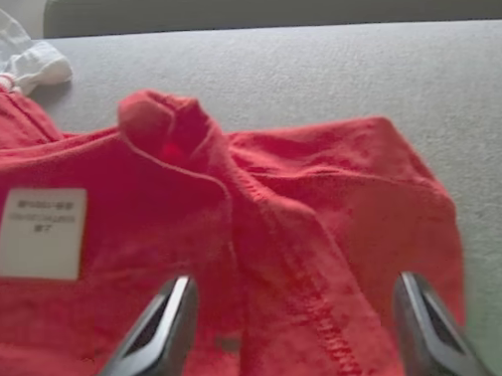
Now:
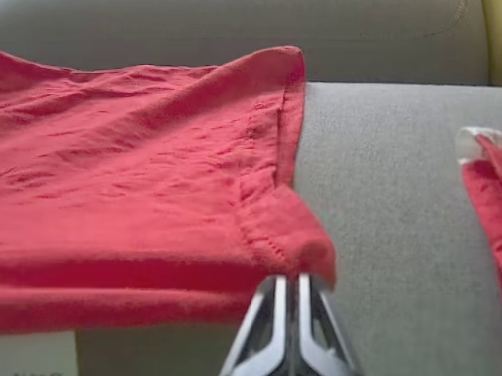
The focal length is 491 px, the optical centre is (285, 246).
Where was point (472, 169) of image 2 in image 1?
out of view
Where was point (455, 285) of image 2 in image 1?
out of view
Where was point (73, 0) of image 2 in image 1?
out of view
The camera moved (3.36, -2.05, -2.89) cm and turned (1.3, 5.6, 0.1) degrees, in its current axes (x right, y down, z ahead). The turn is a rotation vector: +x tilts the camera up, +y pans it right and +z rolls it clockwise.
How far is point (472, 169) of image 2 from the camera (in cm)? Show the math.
Same point in image 1: out of view, so can't triangulate
Estimated depth ≈ 20.8 cm
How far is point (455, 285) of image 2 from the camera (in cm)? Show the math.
Same point in image 1: out of view, so can't triangulate
Estimated depth ≈ 20.3 cm
